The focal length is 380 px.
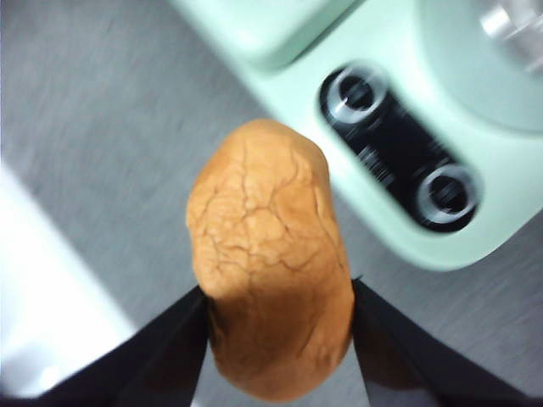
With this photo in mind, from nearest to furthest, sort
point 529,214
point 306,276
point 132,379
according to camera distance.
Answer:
point 132,379 → point 306,276 → point 529,214

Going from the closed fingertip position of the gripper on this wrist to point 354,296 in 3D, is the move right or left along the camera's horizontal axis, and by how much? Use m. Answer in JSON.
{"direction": "right", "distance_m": 0.021}

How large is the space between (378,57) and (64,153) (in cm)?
27.6

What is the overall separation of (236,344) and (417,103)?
21.0 cm

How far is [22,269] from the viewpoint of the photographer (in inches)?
13.45

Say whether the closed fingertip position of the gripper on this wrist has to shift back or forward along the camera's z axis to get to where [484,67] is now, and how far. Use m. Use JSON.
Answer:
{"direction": "forward", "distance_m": 0.074}

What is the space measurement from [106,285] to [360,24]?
290mm

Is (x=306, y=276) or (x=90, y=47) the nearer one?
(x=306, y=276)

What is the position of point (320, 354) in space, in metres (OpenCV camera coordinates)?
(0.012, 0.042, 0.106)

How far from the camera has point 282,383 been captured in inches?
4.19

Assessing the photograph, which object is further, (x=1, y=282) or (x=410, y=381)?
(x=1, y=282)

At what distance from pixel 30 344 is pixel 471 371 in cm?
37.9

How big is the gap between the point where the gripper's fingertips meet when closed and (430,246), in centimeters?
16.3

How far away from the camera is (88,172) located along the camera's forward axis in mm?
339

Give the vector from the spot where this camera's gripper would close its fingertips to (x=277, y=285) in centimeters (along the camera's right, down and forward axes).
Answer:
(-0.1, -0.7, -1.7)

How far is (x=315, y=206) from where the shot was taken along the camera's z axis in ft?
0.37

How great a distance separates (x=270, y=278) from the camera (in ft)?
0.35

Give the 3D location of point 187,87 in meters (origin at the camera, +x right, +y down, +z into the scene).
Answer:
(-0.078, -0.099, 0.332)

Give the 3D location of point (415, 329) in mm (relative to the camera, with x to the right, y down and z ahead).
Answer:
(32, 30, 89)

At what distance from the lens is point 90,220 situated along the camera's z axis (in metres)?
0.34

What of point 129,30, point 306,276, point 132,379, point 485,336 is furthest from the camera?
point 129,30

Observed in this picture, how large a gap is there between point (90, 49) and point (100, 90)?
0.126 feet

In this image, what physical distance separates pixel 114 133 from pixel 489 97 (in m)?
0.29

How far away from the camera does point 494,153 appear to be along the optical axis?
9.83 inches

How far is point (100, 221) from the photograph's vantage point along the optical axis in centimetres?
33.6

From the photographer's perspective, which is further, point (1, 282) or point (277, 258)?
point (1, 282)

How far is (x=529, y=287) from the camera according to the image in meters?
0.29
